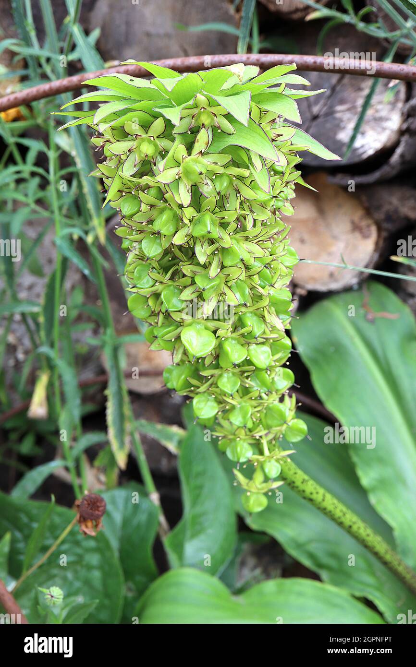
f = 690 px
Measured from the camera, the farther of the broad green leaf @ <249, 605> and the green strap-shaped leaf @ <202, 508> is the green strap-shaped leaf.
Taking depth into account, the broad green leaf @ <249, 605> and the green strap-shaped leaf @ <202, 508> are 7 centimetres apart.
